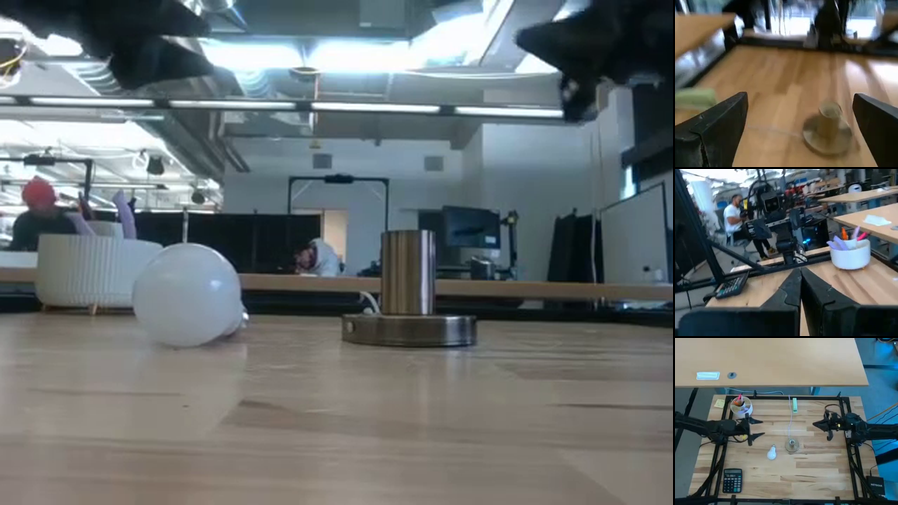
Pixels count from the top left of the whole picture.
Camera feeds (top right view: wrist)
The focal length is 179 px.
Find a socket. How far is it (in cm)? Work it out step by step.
Location: (827, 129)
Edges: (817, 113), (836, 154)
Size in pixels = √((836 − 817)² + (154 − 113)²) = 45 px
Physical size ≈ 8.2 cm
Distance from the camera = focal length × physical size / size in pixels = 179 × 8.2 / 45 = 32.6 cm
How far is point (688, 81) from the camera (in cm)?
53.5
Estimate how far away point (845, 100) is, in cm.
46.2
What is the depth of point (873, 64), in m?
0.614
